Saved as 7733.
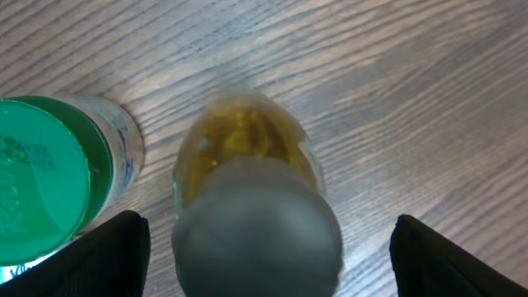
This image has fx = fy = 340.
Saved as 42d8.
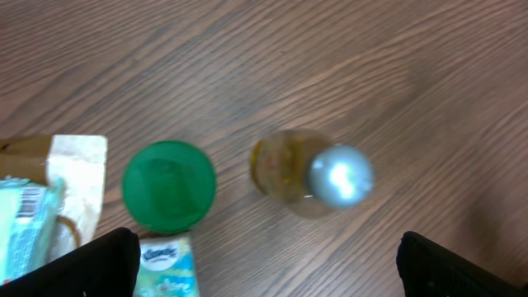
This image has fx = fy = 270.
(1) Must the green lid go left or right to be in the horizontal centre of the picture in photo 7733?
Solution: right
